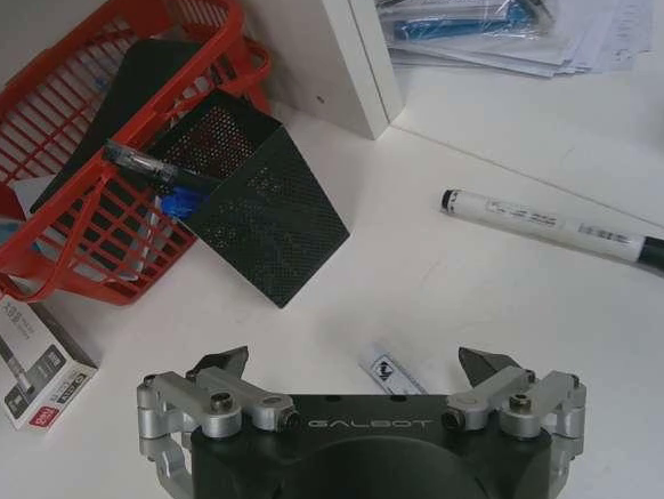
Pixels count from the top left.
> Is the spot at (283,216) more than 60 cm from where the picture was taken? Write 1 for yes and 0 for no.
0
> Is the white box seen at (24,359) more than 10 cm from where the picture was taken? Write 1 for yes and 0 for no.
1
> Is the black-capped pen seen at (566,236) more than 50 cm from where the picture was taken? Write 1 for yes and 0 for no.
0
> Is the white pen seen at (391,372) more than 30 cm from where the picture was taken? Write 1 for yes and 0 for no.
0
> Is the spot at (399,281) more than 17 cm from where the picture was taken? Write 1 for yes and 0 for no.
1
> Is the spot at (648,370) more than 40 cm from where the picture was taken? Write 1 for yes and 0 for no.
0
